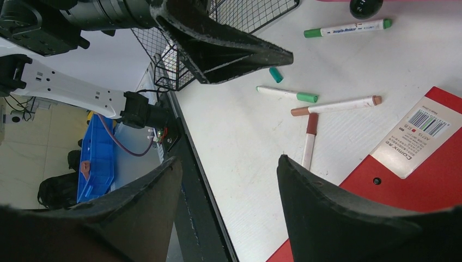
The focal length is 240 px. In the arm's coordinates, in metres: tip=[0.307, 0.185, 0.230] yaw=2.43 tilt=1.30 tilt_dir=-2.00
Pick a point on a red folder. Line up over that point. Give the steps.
Red folder: at (427, 192)
Where the gripper would land: (347, 181)
Gap right in the picture: about 0.072 m
Gap up in the picture: about -0.016 m
Picture right, in the arm's axes = (cos(yaw), sin(yaw)) = (cos(2.43), sin(2.43)) = (-0.757, 0.653)
Picture up, in the arm's axes = (-sin(yaw), cos(yaw)) = (-0.653, -0.757)
Move = gap right * picture right + gap up * picture up = 0.072 * (-0.757, 0.653) + (-0.016) * (-0.653, -0.757) = (-0.044, 0.059) m
Goal = tip + move = (0.307, 0.185) + (-0.044, 0.059) = (0.263, 0.244) m
Length of the move = sqrt((-0.044)^2 + 0.059^2) = 0.074 m
Already lined up (within 0.02 m)? 0.074 >= 0.02, so no
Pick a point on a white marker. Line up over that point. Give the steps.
White marker: at (379, 24)
Where the gripper would land: (347, 181)
Gap right in the picture: about 0.065 m
Gap up in the picture: about 0.193 m
Picture right, in the arm's axes = (cos(yaw), sin(yaw)) = (cos(2.43), sin(2.43)) = (-0.757, 0.653)
Picture up, in the arm's axes = (-sin(yaw), cos(yaw)) = (-0.653, -0.757)
Move = gap right * picture right + gap up * picture up = 0.065 * (-0.757, 0.653) + 0.193 * (-0.653, -0.757) = (-0.175, -0.104) m
Goal = tip + move = (0.307, 0.185) + (-0.175, -0.104) = (0.132, 0.081) m
Length of the move = sqrt((-0.175)^2 + (-0.104)^2) = 0.204 m
Already lined up (within 0.02 m)? 0.204 >= 0.02, so no
